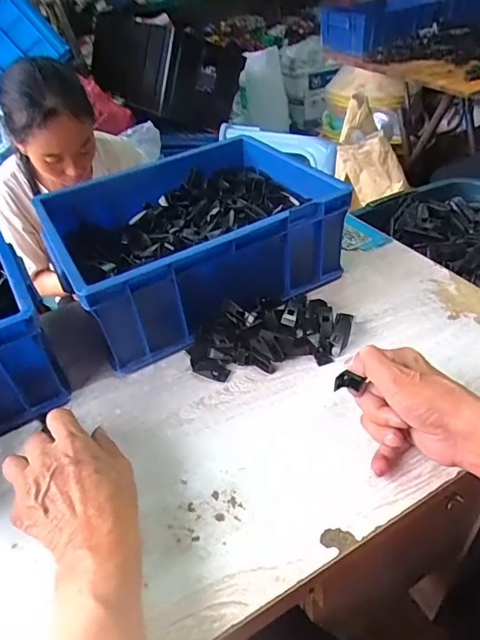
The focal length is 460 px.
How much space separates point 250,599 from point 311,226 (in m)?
0.39

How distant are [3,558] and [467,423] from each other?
38.6 centimetres

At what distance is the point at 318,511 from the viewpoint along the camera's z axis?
0.38 meters

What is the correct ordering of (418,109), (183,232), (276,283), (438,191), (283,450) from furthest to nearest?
(418,109) > (438,191) > (183,232) > (276,283) > (283,450)

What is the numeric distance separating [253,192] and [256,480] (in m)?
0.41

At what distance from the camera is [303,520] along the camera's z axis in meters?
0.38

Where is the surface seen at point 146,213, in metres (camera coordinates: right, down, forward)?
(-0.138, -0.158, 0.678)

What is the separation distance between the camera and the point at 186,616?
0.33 meters

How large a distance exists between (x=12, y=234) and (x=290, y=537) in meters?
1.01

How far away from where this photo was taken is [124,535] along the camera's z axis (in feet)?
1.12

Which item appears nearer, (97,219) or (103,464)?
(103,464)

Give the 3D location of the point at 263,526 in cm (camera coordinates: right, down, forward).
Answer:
(2.0, 17.1, 37.7)

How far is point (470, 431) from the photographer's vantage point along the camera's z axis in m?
0.34

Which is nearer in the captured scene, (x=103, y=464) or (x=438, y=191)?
(x=103, y=464)

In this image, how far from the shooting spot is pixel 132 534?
13.75 inches

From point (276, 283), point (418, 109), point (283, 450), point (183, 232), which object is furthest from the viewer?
point (418, 109)

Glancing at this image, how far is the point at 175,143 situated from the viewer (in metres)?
2.13

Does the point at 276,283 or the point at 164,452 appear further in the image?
the point at 276,283

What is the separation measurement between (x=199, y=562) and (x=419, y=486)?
19.3 centimetres

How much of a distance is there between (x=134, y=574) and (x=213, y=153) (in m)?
0.58

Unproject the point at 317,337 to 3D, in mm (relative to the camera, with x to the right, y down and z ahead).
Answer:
(89, 20, 524)

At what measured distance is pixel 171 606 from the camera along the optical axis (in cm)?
33.9

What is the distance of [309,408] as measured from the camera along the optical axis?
463 millimetres
